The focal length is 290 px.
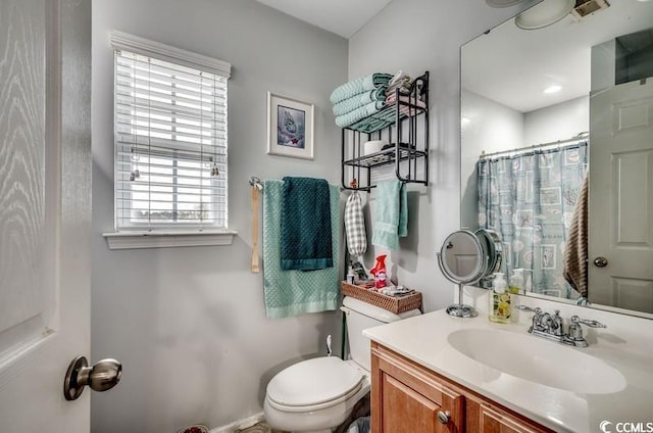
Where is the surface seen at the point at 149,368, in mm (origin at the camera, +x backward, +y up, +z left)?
(-1396, -724, 846)

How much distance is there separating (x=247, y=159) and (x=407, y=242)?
1.00 metres

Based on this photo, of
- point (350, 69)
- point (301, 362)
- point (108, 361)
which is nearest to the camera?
point (108, 361)

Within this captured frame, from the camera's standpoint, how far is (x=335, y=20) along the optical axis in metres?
1.85

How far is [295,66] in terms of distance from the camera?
5.97ft

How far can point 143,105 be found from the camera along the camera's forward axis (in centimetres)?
139

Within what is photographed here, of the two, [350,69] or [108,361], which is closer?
[108,361]

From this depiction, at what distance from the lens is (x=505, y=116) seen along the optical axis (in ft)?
3.98

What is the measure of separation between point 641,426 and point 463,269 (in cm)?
72

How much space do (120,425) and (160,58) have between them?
173cm

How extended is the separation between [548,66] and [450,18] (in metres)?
0.55

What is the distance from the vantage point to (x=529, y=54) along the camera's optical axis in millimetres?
1141

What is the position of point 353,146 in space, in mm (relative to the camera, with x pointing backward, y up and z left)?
(-1935, 463, -179)

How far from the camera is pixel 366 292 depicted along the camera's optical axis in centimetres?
156

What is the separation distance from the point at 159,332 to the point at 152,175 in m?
0.76

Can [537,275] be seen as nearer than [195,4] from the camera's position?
Yes

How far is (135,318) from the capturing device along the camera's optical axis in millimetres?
1372

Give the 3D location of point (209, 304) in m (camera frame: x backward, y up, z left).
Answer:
(-1.54, -0.47, 0.62)

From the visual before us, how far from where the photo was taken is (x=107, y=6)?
1321mm

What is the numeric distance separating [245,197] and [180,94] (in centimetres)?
61

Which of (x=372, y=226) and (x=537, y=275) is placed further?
(x=372, y=226)

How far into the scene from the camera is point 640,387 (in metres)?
0.69

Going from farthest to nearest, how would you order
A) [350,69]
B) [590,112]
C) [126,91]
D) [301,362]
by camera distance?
[350,69]
[301,362]
[126,91]
[590,112]
